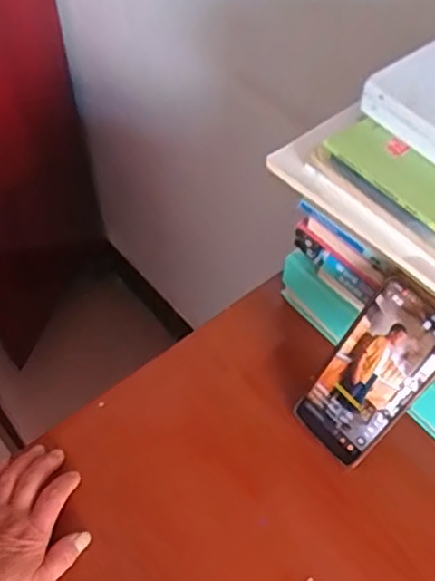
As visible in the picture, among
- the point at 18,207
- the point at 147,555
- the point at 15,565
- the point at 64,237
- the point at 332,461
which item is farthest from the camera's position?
the point at 64,237

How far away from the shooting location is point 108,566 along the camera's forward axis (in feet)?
1.673

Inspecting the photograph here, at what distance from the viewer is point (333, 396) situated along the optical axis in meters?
0.560

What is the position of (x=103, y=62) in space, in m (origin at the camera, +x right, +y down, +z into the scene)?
(-0.191, -0.359, 1.125)

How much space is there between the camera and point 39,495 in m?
0.507

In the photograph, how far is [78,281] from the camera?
5.425 ft

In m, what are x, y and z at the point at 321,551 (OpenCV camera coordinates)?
(0.089, 0.222, 0.523)

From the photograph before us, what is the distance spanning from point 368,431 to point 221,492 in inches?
5.44

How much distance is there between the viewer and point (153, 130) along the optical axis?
110.8 centimetres

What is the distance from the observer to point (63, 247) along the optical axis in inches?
60.50

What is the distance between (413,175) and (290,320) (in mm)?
231

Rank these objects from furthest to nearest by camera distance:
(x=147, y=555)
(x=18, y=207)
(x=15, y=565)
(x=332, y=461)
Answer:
(x=18, y=207) > (x=332, y=461) > (x=147, y=555) > (x=15, y=565)

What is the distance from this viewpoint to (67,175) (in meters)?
1.352

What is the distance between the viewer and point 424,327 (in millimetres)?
497

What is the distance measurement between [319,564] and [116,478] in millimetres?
193

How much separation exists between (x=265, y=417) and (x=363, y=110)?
0.265 m

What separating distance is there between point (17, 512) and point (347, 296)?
350 mm

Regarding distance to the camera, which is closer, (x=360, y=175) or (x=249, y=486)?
(x=360, y=175)

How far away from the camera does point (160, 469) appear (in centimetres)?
56.6

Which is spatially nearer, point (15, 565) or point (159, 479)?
point (15, 565)

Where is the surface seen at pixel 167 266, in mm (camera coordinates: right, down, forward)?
(-102, -41, 1295)

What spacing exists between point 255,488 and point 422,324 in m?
0.200

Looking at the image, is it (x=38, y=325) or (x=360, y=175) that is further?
(x=38, y=325)
